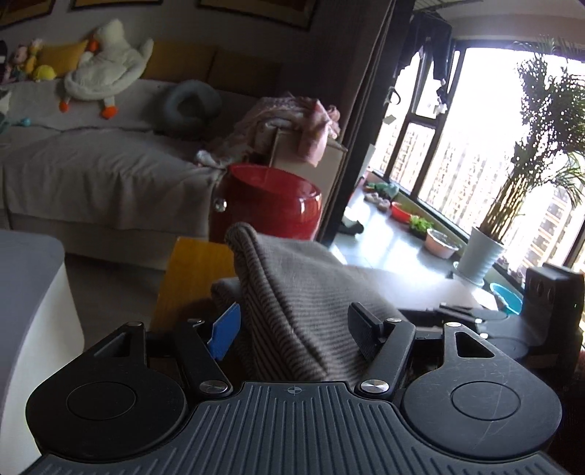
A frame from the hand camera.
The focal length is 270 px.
Distance of the spot at <402, 123> from the lens? -> roughly 336cm
I'd like the distance from the camera to the spot at <247, 68>. -> roughly 132cm
Where along the depth axis is the spot at <436, 215>, counting from the camera? -> roughly 261cm
Can you tell if the spot at <398, 346> is closer to the camera than the spot at <187, 44>? True or false? -> true
